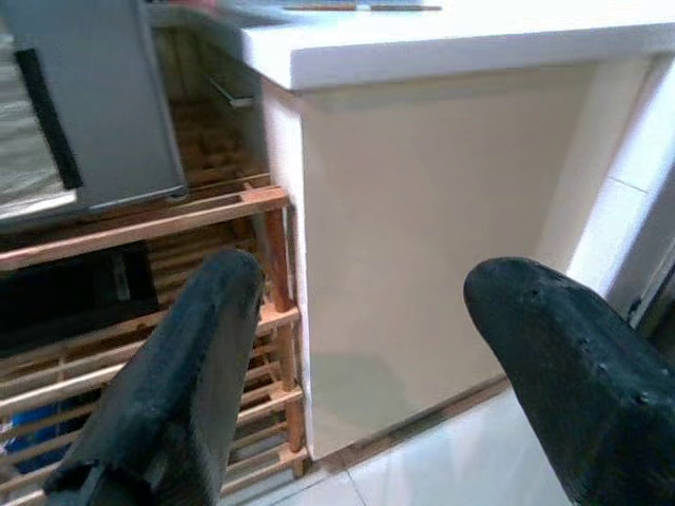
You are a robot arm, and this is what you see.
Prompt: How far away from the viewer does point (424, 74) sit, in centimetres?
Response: 41.1

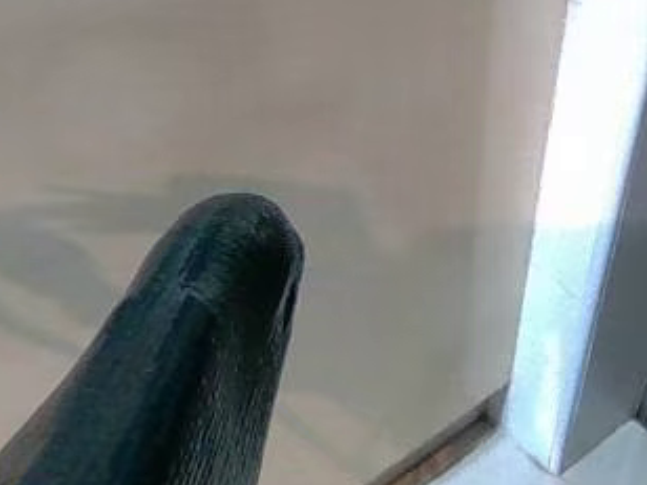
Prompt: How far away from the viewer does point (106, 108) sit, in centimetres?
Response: 42.2

